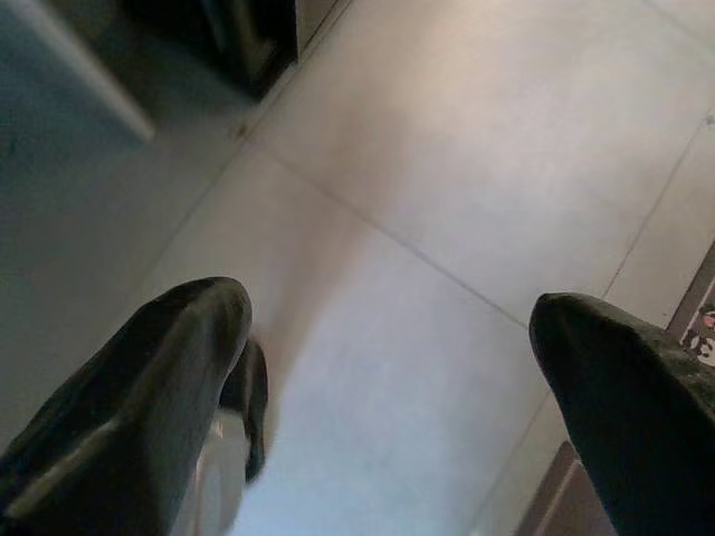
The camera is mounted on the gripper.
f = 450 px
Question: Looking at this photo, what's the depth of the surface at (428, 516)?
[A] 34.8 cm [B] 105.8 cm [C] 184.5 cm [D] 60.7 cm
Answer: [D] 60.7 cm

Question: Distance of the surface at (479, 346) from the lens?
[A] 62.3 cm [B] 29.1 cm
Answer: [A] 62.3 cm

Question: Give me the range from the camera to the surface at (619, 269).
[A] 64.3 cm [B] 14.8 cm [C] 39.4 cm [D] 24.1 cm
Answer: [A] 64.3 cm

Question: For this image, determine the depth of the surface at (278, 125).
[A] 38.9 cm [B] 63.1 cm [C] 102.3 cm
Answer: [B] 63.1 cm

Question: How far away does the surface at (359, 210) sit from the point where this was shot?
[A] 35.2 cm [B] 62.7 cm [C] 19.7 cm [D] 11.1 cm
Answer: [B] 62.7 cm

